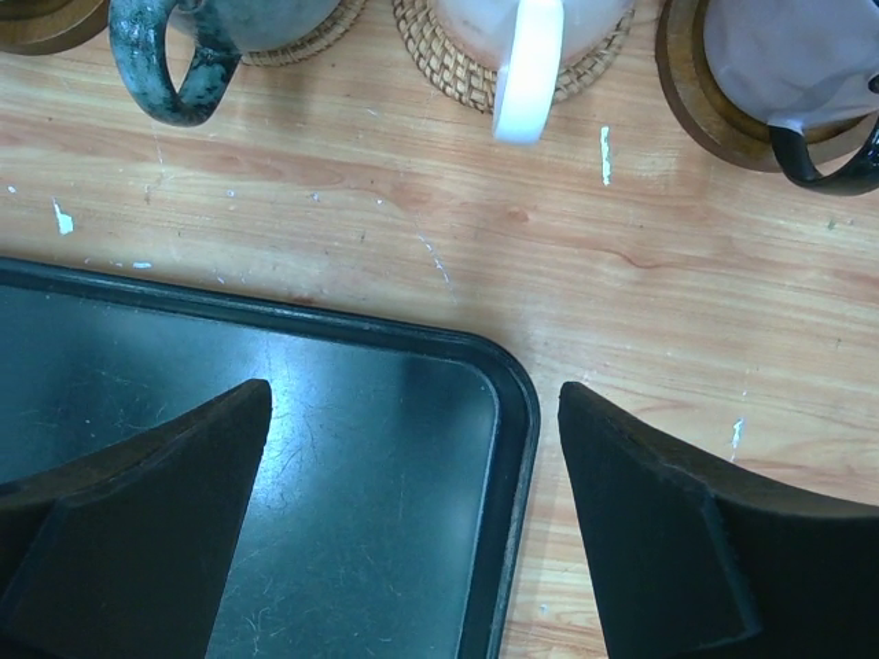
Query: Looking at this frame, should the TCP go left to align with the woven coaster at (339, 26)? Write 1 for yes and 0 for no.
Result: 1
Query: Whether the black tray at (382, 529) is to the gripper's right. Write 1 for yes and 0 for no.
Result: 0
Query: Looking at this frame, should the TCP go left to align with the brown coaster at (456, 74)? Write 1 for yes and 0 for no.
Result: 0
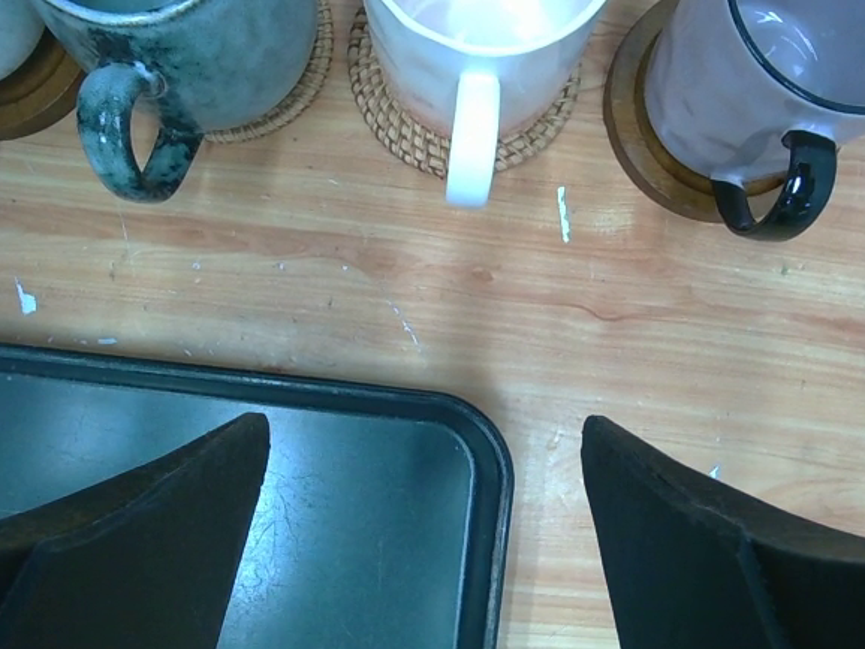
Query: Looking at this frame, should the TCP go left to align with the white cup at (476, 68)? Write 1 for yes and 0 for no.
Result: 0
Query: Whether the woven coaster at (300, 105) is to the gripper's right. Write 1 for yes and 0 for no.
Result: 0
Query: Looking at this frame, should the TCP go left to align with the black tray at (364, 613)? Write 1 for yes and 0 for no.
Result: 1
